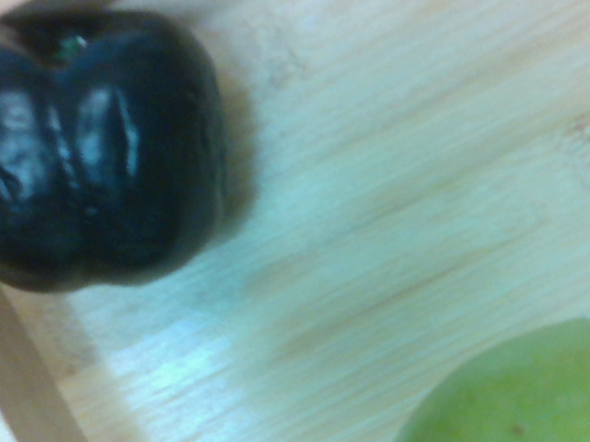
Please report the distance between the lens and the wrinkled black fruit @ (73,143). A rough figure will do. 178 mm
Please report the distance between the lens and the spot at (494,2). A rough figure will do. 223 mm
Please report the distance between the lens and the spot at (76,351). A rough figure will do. 230 mm
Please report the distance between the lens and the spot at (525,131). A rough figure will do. 223 mm
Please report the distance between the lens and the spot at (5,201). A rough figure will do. 179 mm
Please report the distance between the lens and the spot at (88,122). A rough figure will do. 178 mm
